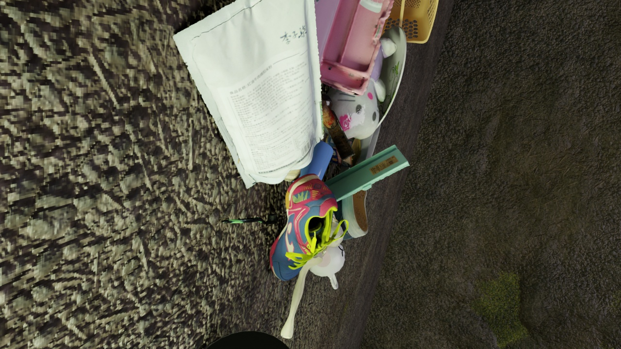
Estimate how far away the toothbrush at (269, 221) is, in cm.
64.6
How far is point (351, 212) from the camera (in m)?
0.99
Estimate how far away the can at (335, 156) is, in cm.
93.4
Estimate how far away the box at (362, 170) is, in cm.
91.9
